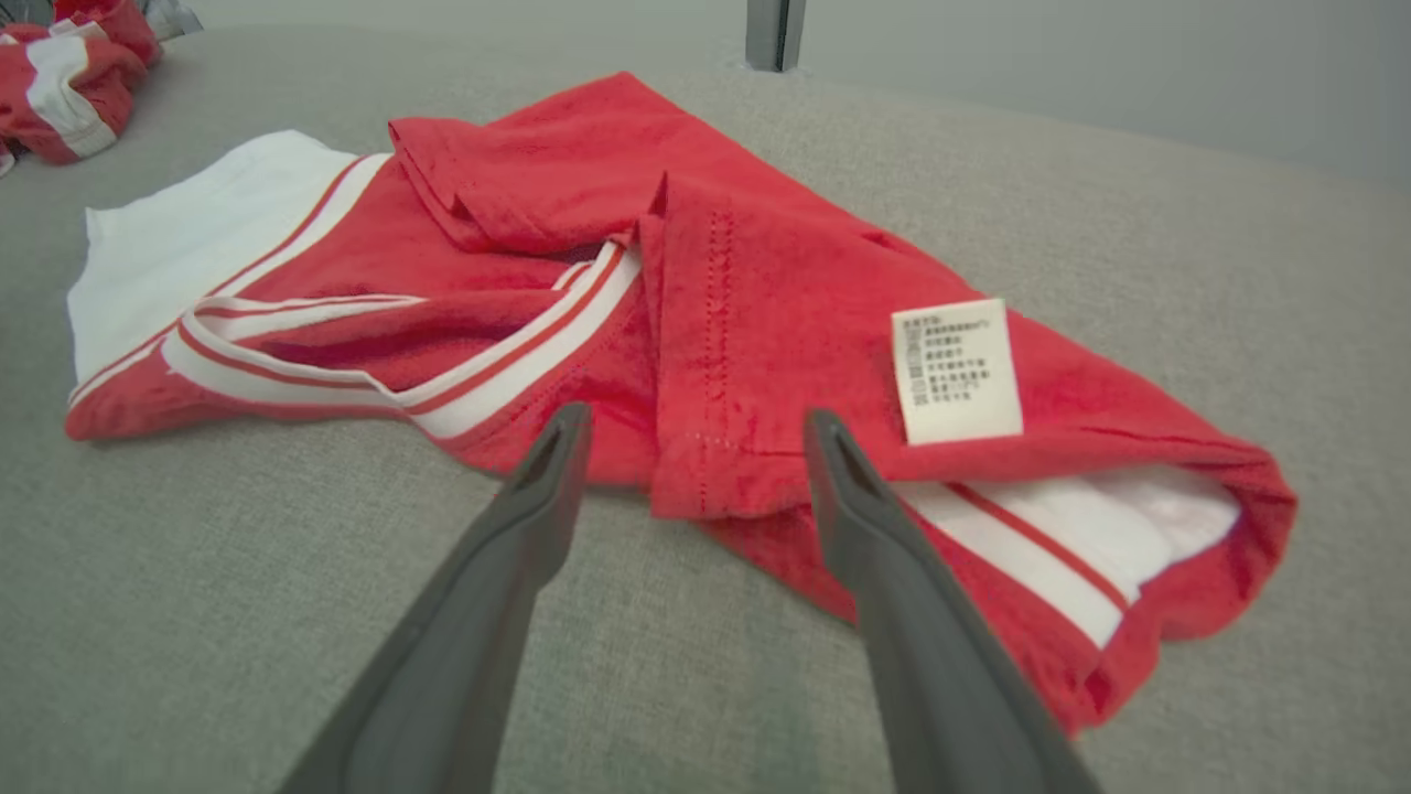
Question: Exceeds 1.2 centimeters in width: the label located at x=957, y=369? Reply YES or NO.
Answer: YES

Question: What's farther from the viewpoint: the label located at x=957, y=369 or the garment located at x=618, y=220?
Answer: The garment lies farther out.

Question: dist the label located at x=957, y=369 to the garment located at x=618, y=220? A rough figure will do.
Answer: ~0.13 meters

